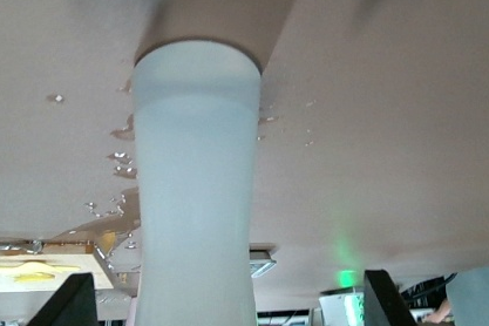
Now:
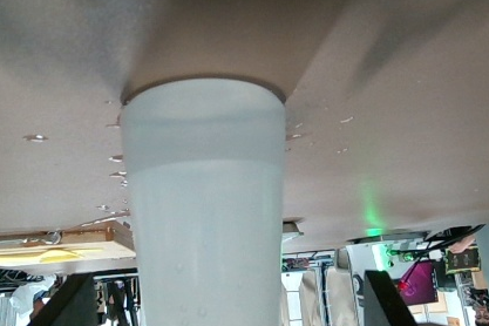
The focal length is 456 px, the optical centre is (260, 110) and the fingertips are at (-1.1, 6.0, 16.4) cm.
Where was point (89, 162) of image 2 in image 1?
[92, 137]
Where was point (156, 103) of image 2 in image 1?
[164, 62]
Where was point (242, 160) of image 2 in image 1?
[230, 102]
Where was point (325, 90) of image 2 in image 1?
[294, 63]
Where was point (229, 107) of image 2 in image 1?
[219, 71]
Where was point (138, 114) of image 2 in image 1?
[149, 68]
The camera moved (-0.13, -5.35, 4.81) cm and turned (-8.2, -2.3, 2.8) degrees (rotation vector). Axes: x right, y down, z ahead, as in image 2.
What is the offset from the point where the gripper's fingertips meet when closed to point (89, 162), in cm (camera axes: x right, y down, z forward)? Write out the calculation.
Same point in image 1: (92, 137)
Lens distortion: small
With the camera's turn undone = (92, 137) rotated by (8.2, 2.3, -2.8) degrees = (112, 79)
Disparity in y = 79 - 162 = -83 px
Pixels from centre = 79 - 110 = -31 px
Depth = (focal length · move down - pixels from centre · move ahead) / disparity = (456 · (-5.35) - (-31) · 4.81) / (-83) = (-2439.6 - (-149.11)) / (-83) = -2290.49 / (-83) = 27.6 cm
Right of the camera = (x - centre x) · depth / focal length = (89 - 260) · 27.6 / 456 = -10.4 cm
Down from the camera = (y - centre y) · depth / focal length = (162 - 110) · 27.6 / 456 = 3.1 cm
From the fingertips = (right, down, depth) - fingertips = (-10.4, 3.1, 27.6) - (-1.1, 6.0, 16.4) = (-9.3, -2.9, 11.2) cm
Would the fingertips close on that exact spot? no
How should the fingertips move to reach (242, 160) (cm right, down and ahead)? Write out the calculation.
Same point in image 1: (230, 102)
Lens distortion: small
With the camera's turn undone = (230, 102) rotated by (8.2, 2.3, -2.8) degrees = (246, 37)
Disparity in y = 37 - 160 = -123 px
Pixels from centre = 37 - 110 = -73 px
Depth = (focal length · move down - pixels from centre · move ahead) / disparity = (456 · (-5.35) - (-73) · 4.81) / (-123) = (-2439.6 - (-351.13)) / (-123) = -2088.47 / (-123) = 17.0 cm
Right of the camera = (x - centre x) · depth / focal length = (242 - 260) · 17.0 / 456 = -0.7 cm
Down from the camera = (y - centre y) · depth / focal length = (160 - 110) · 17.0 / 456 = 1.9 cm
From the fingertips = (right, down, depth) - fingertips = (-0.7, 1.9, 17.0) - (-1.1, 6.0, 16.4) = (0.4, -4.1, 0.6) cm
Would the fingertips close on that exact spot? no
